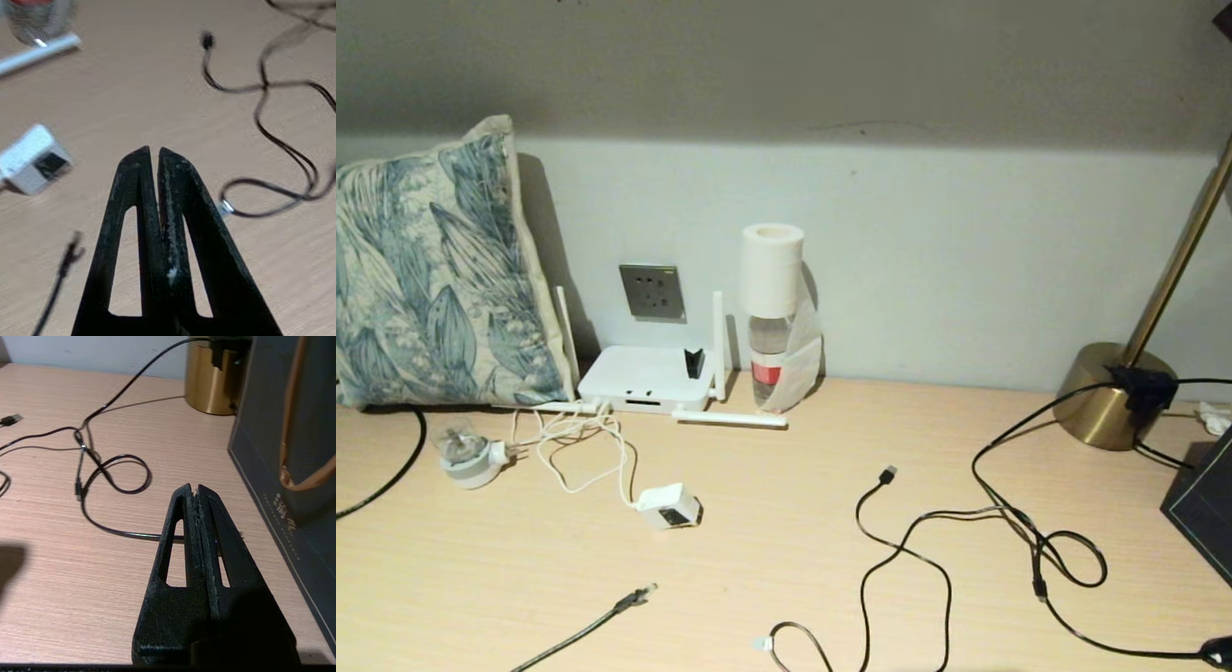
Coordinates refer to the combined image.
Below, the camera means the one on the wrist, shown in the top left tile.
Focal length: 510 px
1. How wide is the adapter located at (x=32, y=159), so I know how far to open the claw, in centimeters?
6.3 centimeters wide.
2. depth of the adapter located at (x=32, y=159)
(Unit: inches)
It's about 19.0 inches away.
